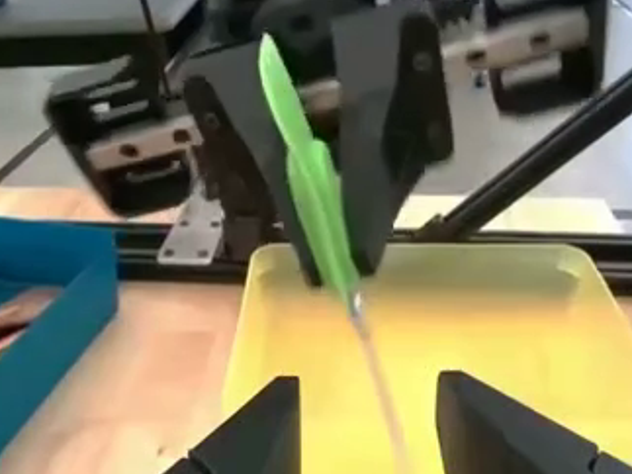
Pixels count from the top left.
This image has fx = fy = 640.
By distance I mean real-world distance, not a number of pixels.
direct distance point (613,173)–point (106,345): 246.7 cm
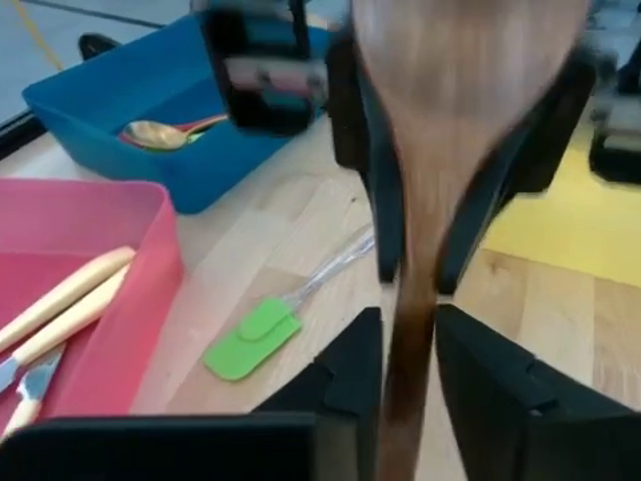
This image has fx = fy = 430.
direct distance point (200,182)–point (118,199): 6.6 cm
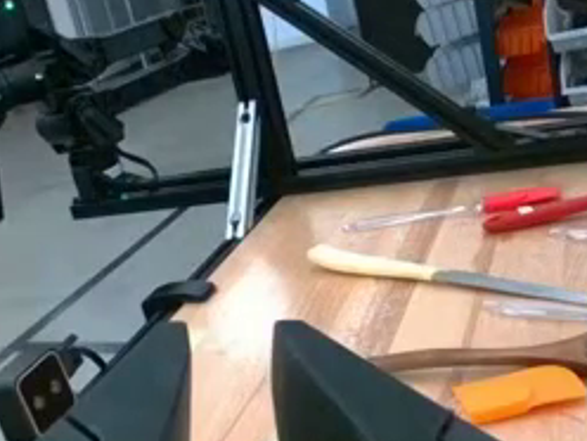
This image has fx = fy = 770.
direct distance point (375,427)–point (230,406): 39.9 cm
